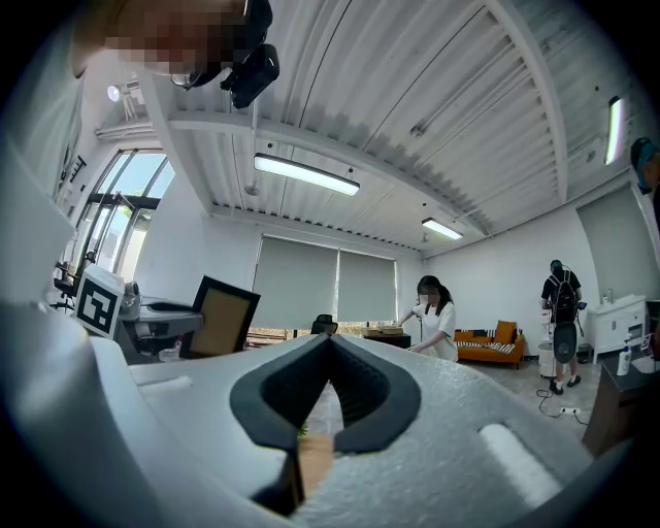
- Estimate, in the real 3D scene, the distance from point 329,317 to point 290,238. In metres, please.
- 1.7 m
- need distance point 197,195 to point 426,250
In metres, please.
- 5.2 m
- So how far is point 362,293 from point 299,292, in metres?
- 1.4 m
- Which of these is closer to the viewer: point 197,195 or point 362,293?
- point 197,195
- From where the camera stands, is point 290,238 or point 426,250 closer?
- point 290,238
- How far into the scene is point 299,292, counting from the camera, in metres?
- 2.9 m
